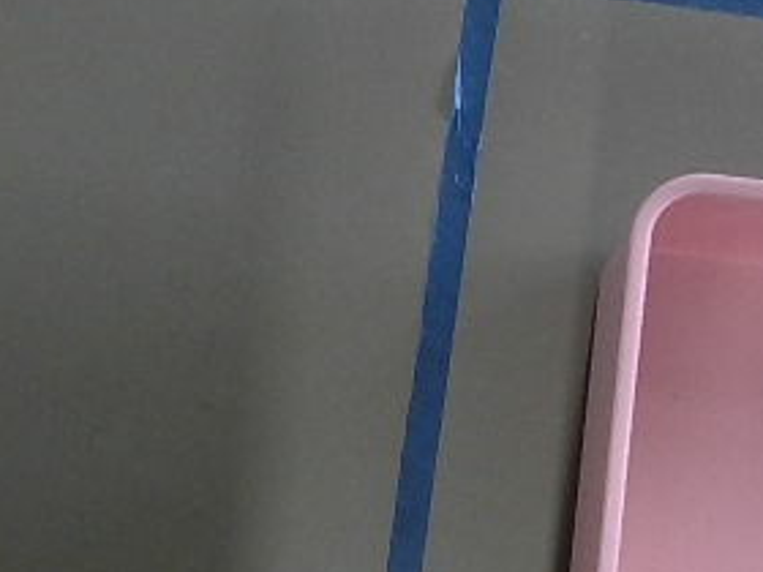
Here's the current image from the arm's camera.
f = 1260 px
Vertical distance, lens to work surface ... 0.359 metres
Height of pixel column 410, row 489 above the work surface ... 0.000 metres
